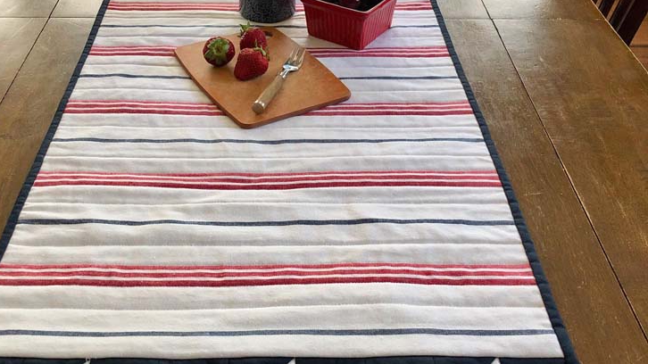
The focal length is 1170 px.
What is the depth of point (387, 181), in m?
1.116
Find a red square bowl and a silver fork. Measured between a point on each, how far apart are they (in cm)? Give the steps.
Red square bowl: at (348, 19), depth ≈ 130.7 cm
Silver fork: at (279, 79), depth ≈ 123.8 cm
Offset in the image plane ≈ 10.6 cm
Depth offset = 130.7 - 123.8 = 6.9 cm
Straight-line distance = sqrt(offset in the image plane^2 + depth offset^2) = sqrt(10.6^2 + 6.9^2) = 12.6 cm
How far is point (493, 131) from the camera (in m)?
1.194
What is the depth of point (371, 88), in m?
1.254
